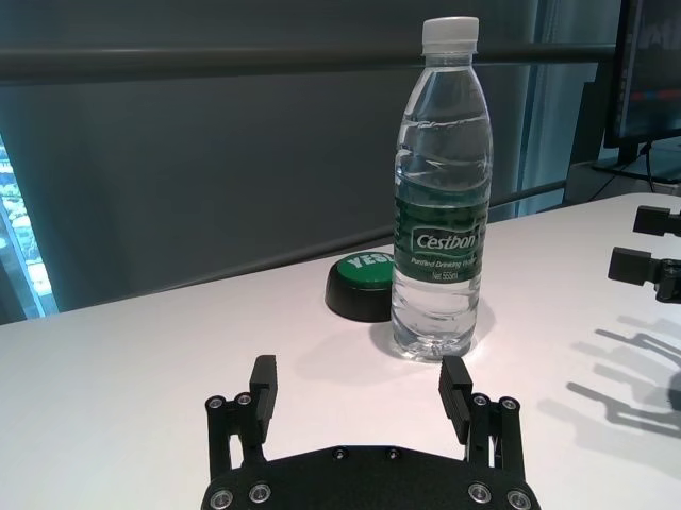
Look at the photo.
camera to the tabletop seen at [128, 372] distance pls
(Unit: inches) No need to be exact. 12in
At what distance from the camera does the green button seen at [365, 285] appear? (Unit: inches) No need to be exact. 14in
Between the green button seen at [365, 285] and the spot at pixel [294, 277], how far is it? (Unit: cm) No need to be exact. 11cm
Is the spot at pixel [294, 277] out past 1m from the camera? no
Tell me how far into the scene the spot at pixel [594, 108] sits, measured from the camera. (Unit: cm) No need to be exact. 115cm
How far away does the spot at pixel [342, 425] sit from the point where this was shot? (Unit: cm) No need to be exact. 25cm
